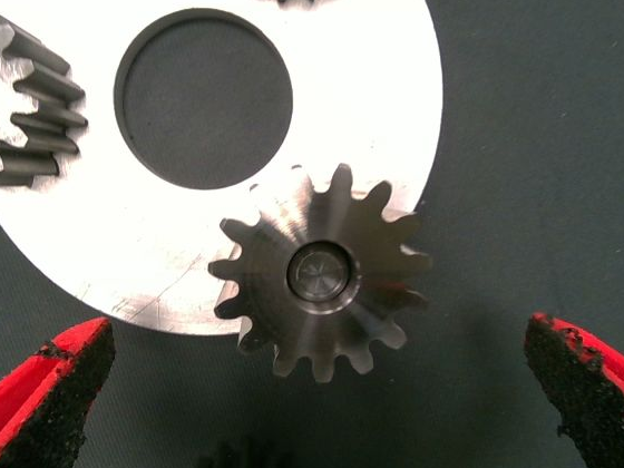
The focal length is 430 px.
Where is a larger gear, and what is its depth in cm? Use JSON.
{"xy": [318, 274], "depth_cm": 9.5}
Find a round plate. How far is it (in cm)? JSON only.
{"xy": [125, 239], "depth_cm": 12.4}
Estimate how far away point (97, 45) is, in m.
0.119
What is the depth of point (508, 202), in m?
0.135
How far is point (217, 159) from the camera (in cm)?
12.8
